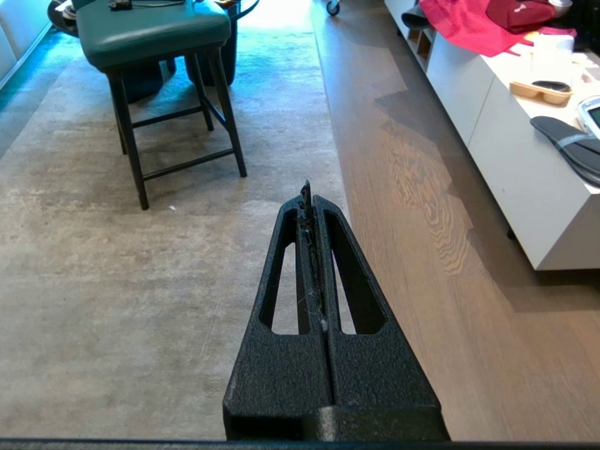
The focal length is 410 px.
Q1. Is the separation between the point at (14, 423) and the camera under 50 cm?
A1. no

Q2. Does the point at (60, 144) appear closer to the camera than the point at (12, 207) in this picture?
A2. no

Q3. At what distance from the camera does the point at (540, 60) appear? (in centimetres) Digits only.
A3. 129

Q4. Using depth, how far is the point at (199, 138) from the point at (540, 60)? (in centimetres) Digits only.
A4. 129

